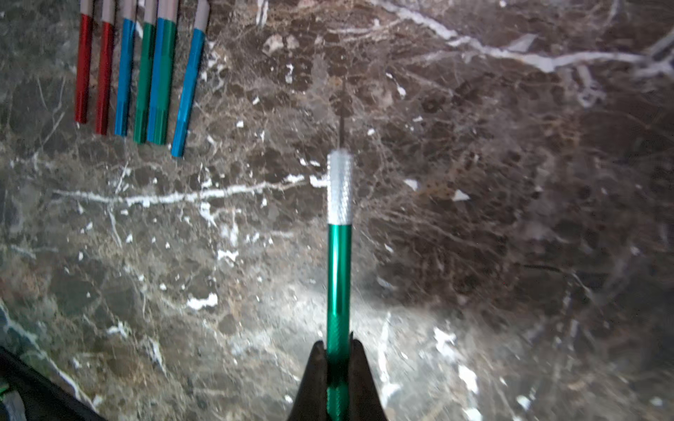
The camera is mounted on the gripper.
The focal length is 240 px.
The spot at pixel (429, 97) appears at a camera distance of 6 in.
The spot at pixel (556, 275) lies at roughly 5 in from the camera.
The segment joining the spot at pixel (430, 209) and the spot at pixel (556, 275) has a length of 3 in.
The estimated depth of the spot at pixel (391, 157) from the camera is 6 in.
Straight-line distance, the spot at pixel (562, 198) to the spot at pixel (502, 31): 4 in.
Seen from the camera, the spot at pixel (584, 171) lies at a depth of 5 in.
